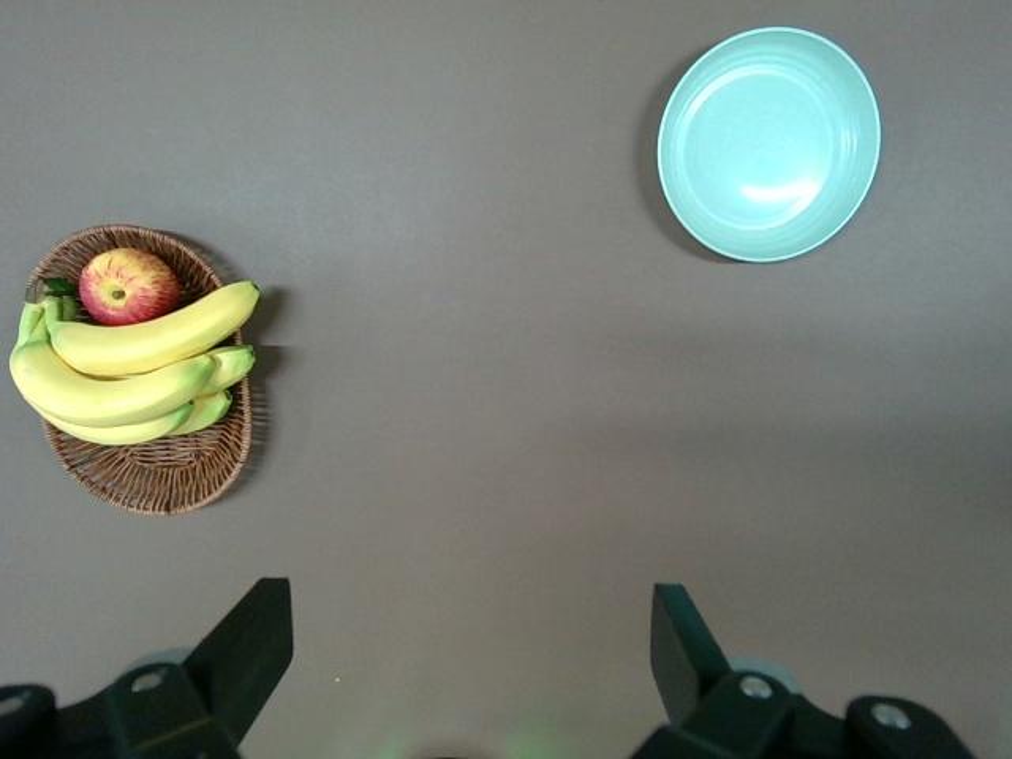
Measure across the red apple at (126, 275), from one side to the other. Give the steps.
Actual size: about 6.3 cm
Edges: (121, 249), (135, 322)
Size in pixels = sqrt((135 - 121)^2 + (322 - 249)^2) = 74 px
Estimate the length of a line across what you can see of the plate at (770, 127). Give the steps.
Actual size: about 19.6 cm
Edges: (658, 144), (879, 144)
Size in pixels = 879 - 658 = 221 px
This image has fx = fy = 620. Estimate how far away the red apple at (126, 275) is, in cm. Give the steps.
Distance from the camera = focal length * actual size / size in pixels = 620 * 6.3 / 74 = 52.8 cm
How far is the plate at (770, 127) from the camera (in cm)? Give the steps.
Distance from the camera = focal length * actual size / size in pixels = 620 * 19.6 / 221 = 55.0 cm
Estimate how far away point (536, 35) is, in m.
0.54
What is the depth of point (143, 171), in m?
0.57
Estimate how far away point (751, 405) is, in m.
0.61
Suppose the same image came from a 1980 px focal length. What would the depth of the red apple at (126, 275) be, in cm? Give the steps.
Distance from the camera = focal length * actual size / size in pixels = 1980 * 6.3 / 74 = 168.6 cm
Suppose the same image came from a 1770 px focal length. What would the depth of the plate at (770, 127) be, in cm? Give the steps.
Distance from the camera = focal length * actual size / size in pixels = 1770 * 19.6 / 221 = 157.0 cm
